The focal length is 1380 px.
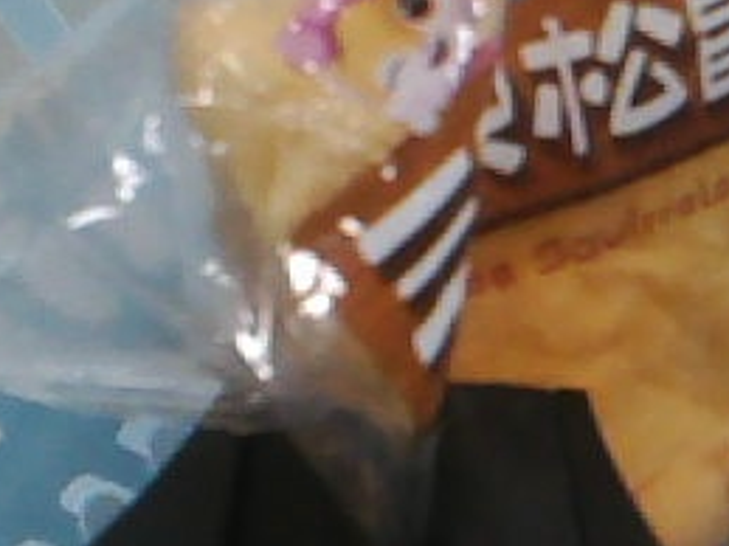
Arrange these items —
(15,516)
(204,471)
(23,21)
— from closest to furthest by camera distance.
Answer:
(204,471) → (23,21) → (15,516)

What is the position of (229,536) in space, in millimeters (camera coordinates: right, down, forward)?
(-9, 17, 92)

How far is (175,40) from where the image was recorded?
0.403ft

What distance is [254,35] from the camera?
120mm

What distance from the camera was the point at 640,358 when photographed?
141 mm

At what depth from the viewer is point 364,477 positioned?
0.349ft

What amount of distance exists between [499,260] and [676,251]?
0.021 m

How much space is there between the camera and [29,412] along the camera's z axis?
1.069 ft

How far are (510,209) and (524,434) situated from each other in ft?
0.100

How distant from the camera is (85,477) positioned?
0.340m

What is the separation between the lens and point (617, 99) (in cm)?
13.1

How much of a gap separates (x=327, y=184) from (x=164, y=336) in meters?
0.020

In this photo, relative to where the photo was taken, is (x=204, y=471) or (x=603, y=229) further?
(x=603, y=229)

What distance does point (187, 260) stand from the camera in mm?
116

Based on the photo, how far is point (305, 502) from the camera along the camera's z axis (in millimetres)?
100

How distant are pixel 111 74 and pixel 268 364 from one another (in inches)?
5.30

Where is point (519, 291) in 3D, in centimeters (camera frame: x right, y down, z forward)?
(1.5, 0.2, 13.4)

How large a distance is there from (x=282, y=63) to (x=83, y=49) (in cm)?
12.8

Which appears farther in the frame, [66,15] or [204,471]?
[66,15]

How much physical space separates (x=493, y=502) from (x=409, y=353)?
0.059 feet

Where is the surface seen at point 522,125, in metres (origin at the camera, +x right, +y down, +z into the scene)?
(0.015, -0.014, 0.127)

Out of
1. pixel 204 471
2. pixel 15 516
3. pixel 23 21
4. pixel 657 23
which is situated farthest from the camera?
pixel 15 516
